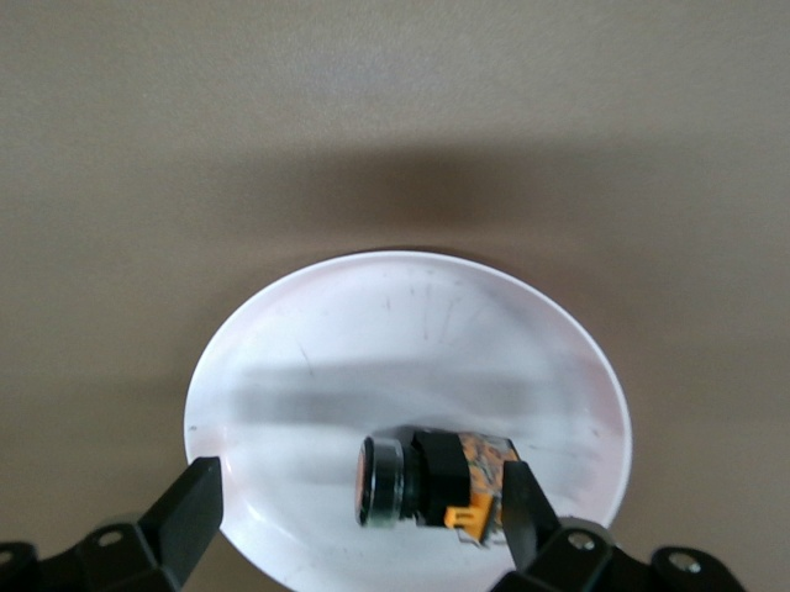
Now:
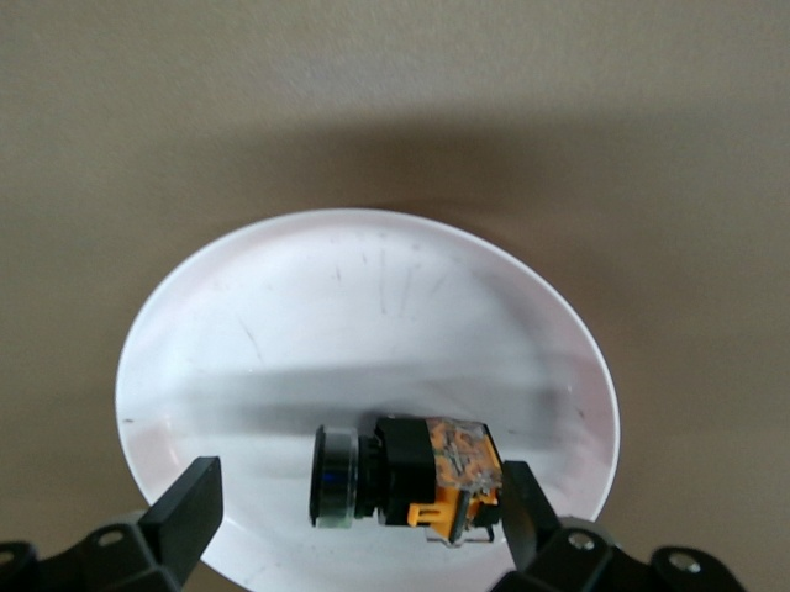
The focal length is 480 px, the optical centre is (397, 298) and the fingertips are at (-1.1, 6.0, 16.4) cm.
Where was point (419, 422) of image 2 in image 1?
[452, 436]
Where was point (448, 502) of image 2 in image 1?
[481, 507]
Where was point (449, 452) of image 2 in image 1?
[481, 463]
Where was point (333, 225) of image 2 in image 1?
[387, 262]
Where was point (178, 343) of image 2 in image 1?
[241, 361]
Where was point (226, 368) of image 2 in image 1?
[281, 383]
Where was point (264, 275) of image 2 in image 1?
[322, 303]
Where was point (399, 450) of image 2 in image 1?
[437, 460]
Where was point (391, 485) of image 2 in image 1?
[432, 491]
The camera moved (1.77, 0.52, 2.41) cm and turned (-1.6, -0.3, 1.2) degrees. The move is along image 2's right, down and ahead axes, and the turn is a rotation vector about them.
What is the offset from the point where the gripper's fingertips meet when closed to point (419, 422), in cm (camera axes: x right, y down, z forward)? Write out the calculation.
In image 1: (452, 436)
Lens distortion: small
Without the rotation = (452, 436) rotated by (1.6, 0.3, -1.2) degrees = (457, 420)
Disparity in x = 457 - 419 = 38 px
Pixels from centre = 457 - 397 = 60 px
Depth = (focal length · move right - pixels from centre · move ahead) / disparity = (480 · 1.77 - 60 · 2.41) / 38 = (849.6 - 144.6) / 38 = 705 / 38 = 18.6 cm
Right of the camera = (x - centre x) · depth / focal length = (419 - 397) · 18.6 / 480 = 0.9 cm
Down from the camera = (y - centre y) · depth / focal length = (422 - 298) · 18.6 / 480 = 4.8 cm
From the fingertips = (right, down, depth) - fingertips = (0.9, 4.8, 18.6) - (-1.1, 6.0, 16.4) = (2.0, -1.2, 2.2) cm
Between the fingers? no
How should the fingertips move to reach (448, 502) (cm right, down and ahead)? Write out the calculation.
In image 1: (481, 507)
Lens distortion: small
Without the rotation = (481, 507) rotated by (1.6, 0.3, -1.2) degrees = (487, 490)
Disparity in x = 487 - 448 = 39 px
Pixels from centre = 487 - 397 = 90 px
Depth = (focal length · move right - pixels from centre · move ahead) / disparity = (480 · 1.77 - 90 · 2.41) / 39 = (849.6 - 216.9) / 39 = 632.7 / 39 = 16.2 cm
Right of the camera = (x - centre x) · depth / focal length = (448 - 397) · 16.2 / 480 = 1.7 cm
Down from the camera = (y - centre y) · depth / focal length = (502 - 298) · 16.2 / 480 = 6.9 cm
From the fingertips = (right, down, depth) - fingertips = (1.7, 6.9, 16.2) - (-1.1, 6.0, 16.4) = (2.8, 0.9, -0.2) cm
Between the fingers? maybe
